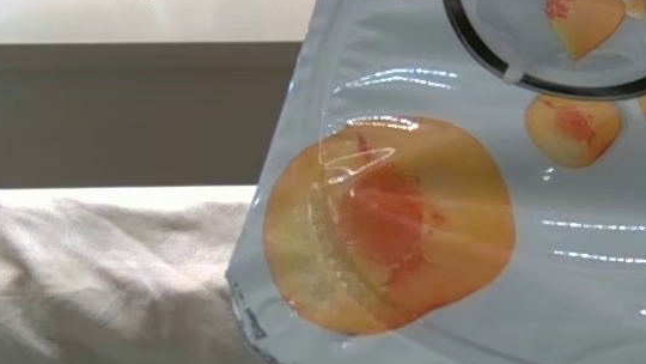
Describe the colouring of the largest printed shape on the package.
It is yellow-orange with a reddish patch near its middle.
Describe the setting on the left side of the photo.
There is rumpled pale fabric at the lower left, with a plain grey-brown area and a white band above it.
Is the camera more than 40 centimetres away from the pale cloth at (81, 347)? (Y/N)
Y
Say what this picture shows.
A close-up of a shiny, pale grey-blue plastic package printed with yellow-orange fruit-like shapes, with crumpled pale fabric to its left.
20 centimetres — is pixel (192, 2) closer than that to the camera? (Y/N)
N
